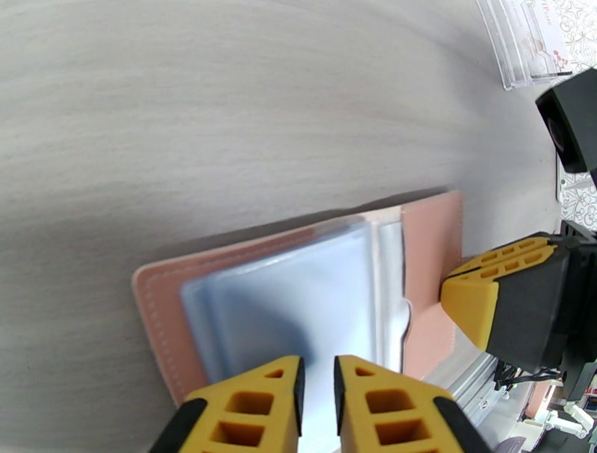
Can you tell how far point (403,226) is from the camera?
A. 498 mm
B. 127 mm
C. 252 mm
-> B.
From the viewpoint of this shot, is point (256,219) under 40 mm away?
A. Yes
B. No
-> B.
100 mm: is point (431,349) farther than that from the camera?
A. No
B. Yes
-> B.
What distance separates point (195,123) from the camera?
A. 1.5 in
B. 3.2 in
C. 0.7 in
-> B.
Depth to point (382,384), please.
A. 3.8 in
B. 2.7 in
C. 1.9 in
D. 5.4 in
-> B.
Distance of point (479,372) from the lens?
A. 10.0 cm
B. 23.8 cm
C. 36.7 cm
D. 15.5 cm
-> B.
